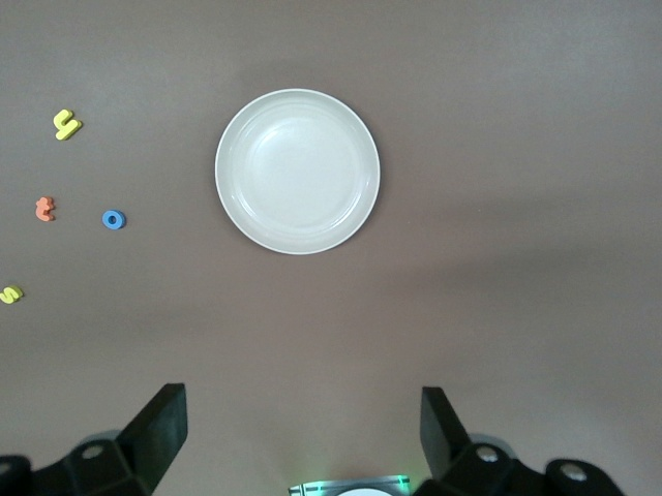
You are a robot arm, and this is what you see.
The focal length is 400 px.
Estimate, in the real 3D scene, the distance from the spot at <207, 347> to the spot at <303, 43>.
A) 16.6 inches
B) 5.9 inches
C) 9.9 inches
A

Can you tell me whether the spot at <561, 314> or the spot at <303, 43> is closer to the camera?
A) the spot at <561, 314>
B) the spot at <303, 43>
B

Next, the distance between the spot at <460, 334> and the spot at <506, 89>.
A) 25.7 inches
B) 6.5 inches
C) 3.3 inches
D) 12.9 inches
D

